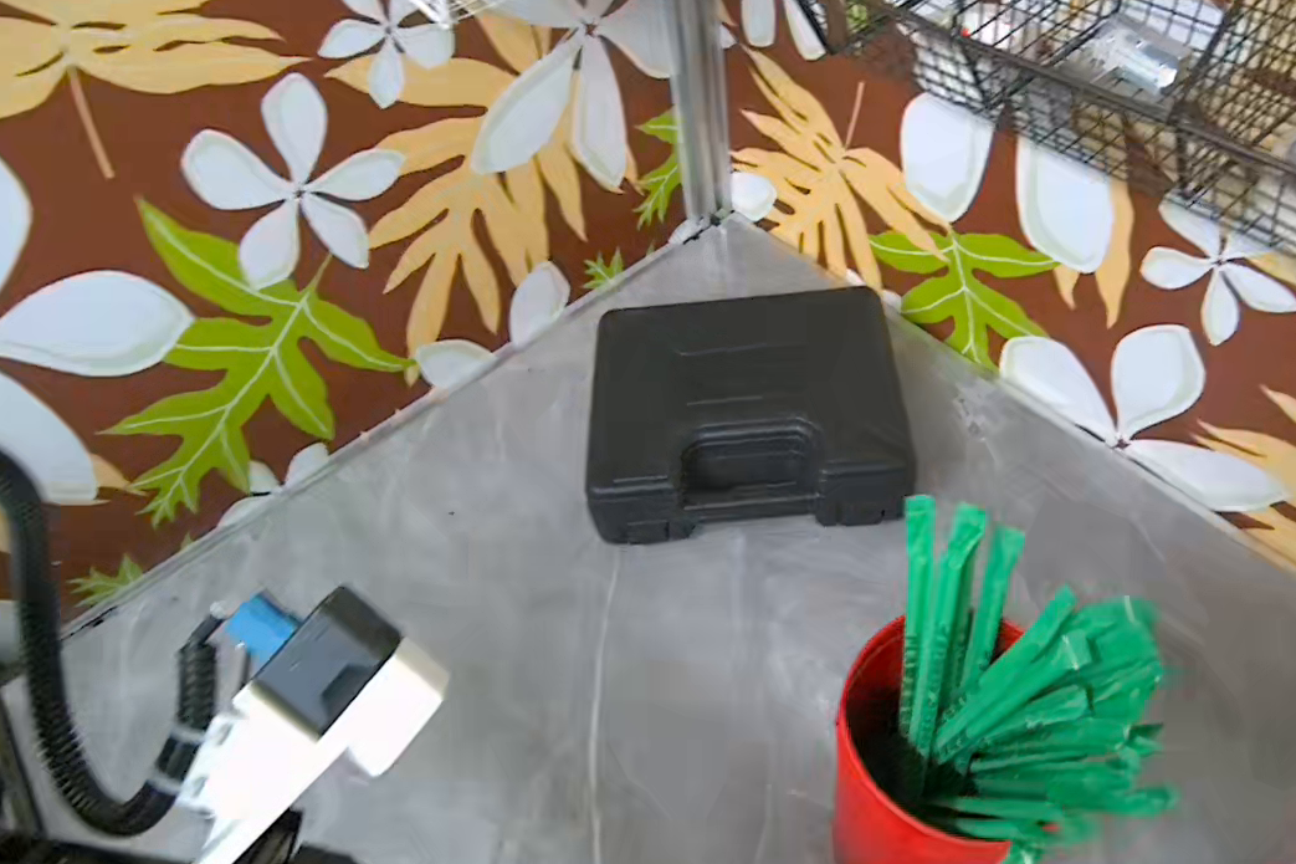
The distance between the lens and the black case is 0.602 m.
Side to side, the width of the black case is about 0.226 m.
